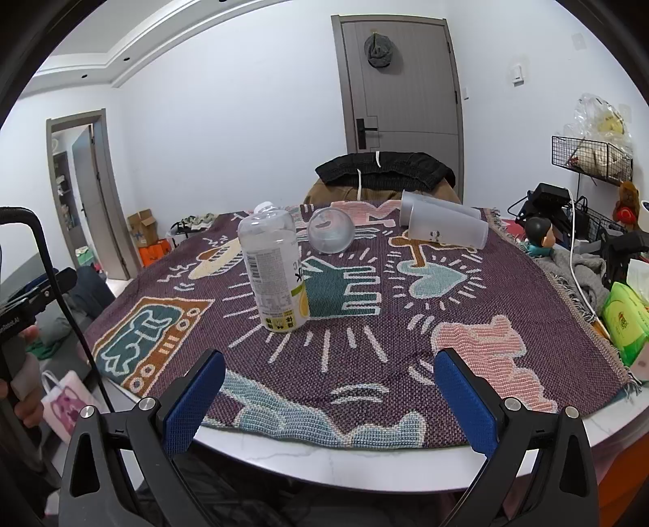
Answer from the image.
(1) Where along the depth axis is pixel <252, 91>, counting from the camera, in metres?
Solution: 1.457 metres
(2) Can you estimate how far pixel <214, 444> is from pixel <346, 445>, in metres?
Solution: 0.113 metres
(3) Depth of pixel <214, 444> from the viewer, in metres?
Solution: 0.163 metres
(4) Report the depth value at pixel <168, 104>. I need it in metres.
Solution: 1.504 metres
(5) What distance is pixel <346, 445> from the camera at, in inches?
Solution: 6.2 inches
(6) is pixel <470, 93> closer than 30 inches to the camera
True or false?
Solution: False
